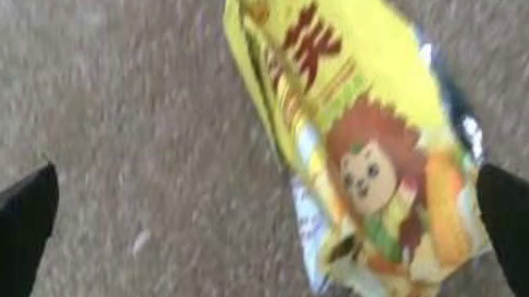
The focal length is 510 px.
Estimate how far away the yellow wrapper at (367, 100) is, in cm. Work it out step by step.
Physical size ≈ 5.6 cm
Edge pixels: (269, 134), (440, 76)
Size in pixels = √((440 − 269)² + (134 − 76)²) = 181 px
Distance = focal length × physical size ÷ size in pixels = 510 × 5.6 ÷ 181 = 15.8 cm
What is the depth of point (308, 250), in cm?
16.9
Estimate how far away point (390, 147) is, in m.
0.160
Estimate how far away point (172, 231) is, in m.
0.181
